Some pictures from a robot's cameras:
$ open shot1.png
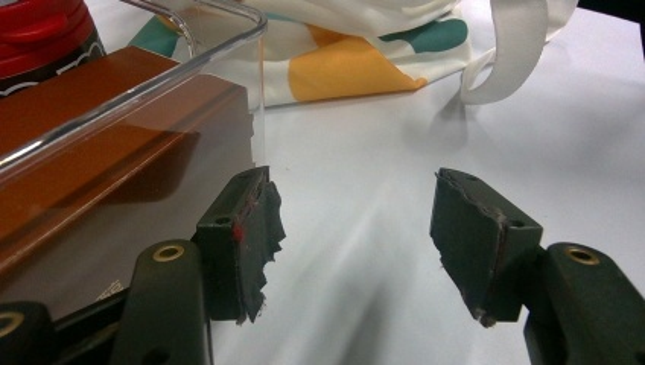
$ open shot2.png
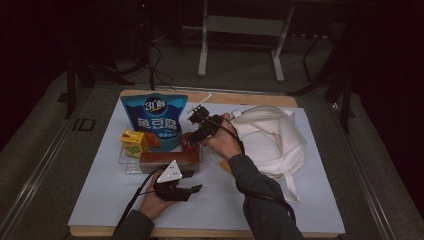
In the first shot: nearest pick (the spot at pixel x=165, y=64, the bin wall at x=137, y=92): bin wall at x=137, y=92
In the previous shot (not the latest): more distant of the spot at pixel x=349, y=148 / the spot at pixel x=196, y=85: spot at pixel x=349, y=148
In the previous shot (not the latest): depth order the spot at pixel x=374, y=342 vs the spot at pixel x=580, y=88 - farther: spot at pixel x=580, y=88
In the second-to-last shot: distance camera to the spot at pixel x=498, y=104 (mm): 225
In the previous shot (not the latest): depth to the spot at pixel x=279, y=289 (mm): 122
